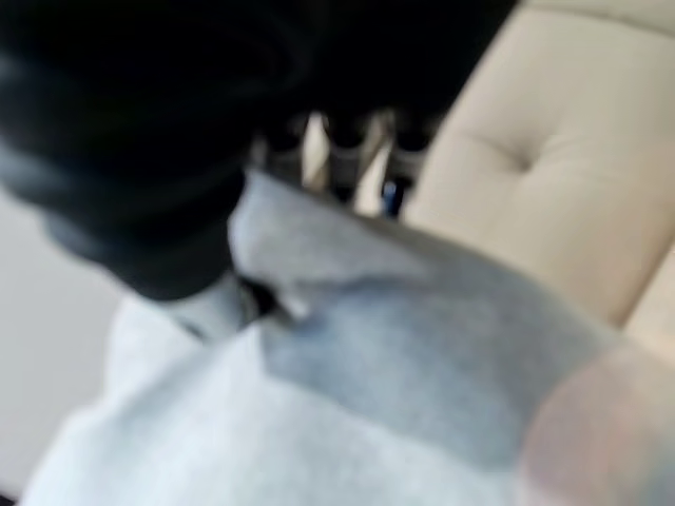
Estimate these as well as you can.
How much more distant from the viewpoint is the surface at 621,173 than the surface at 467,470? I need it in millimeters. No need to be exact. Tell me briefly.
It's 267 mm deeper.
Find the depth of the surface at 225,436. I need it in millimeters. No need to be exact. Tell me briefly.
Maybe 90 mm.
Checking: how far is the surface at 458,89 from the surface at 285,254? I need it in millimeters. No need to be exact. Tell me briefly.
The distance is about 61 mm.
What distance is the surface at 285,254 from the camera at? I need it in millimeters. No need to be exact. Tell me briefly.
Somewhere near 98 mm.
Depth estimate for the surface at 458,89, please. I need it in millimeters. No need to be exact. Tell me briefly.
About 79 mm.
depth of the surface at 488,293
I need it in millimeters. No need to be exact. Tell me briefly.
91 mm, roughly.
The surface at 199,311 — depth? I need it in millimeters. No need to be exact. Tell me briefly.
Somewhere near 87 mm.
